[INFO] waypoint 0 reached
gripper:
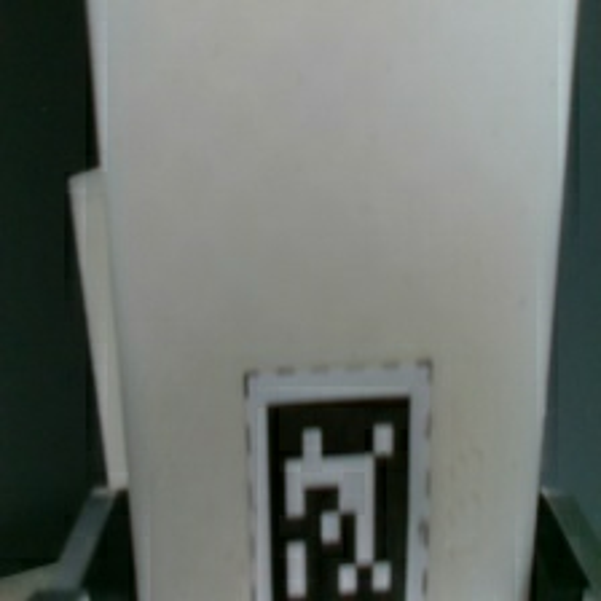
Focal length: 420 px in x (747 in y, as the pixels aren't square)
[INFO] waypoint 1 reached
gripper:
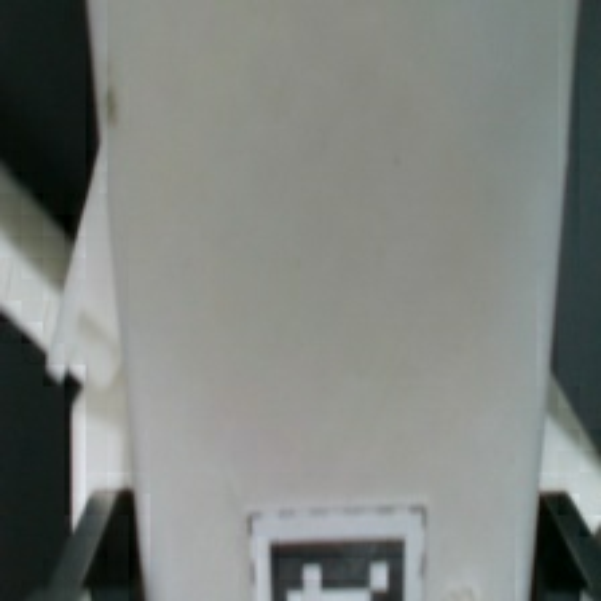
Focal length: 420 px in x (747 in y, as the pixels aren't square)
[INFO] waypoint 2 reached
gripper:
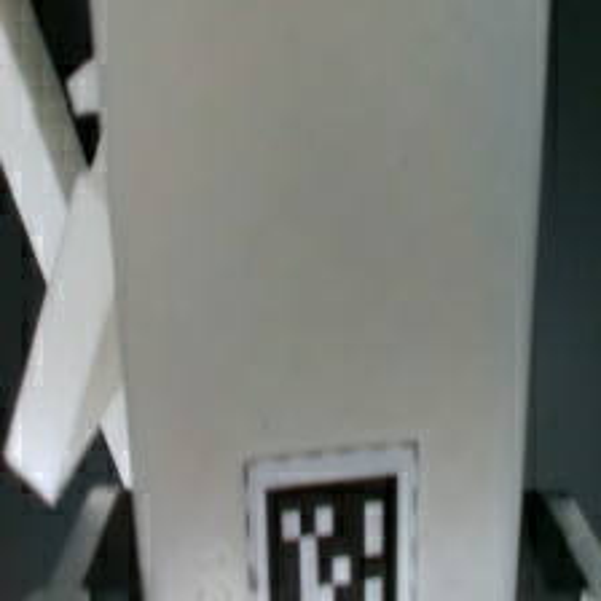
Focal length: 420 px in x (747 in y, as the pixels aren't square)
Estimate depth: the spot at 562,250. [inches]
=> It's roughly 9.0 inches from the lens.
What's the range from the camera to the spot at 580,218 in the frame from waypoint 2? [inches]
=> Close to 8.9 inches.
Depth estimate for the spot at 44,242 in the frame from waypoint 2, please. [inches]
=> Around 8.1 inches.
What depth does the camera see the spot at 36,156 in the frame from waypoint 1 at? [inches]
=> The depth is 8.9 inches.
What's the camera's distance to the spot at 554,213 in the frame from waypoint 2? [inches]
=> The camera is 8.9 inches from the spot at 554,213 in the frame from waypoint 2.
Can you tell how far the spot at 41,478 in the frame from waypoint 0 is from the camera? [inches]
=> Its depth is about 9.7 inches.
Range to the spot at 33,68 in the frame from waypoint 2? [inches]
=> That's 7.8 inches.
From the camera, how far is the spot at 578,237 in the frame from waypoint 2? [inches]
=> Approximately 9.0 inches.
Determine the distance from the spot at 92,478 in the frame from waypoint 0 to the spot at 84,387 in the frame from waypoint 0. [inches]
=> Estimated: 1.2 inches.
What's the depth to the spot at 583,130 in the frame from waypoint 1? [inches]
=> It's about 8.3 inches away.
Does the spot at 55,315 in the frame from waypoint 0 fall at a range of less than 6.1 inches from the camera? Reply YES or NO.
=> NO
